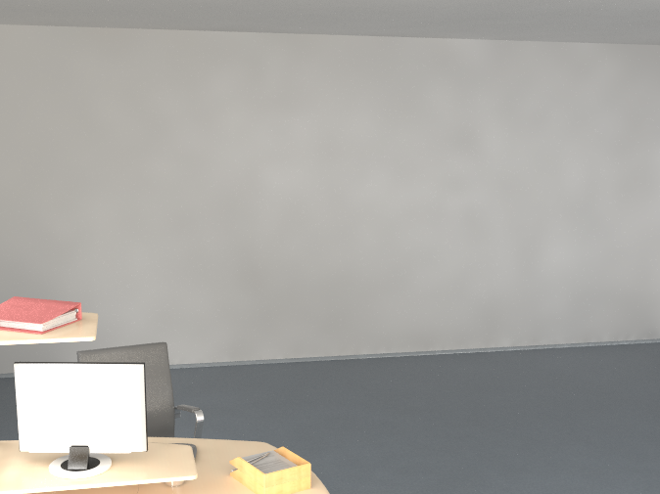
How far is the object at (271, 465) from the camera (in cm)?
374.7
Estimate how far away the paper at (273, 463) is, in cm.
375.1
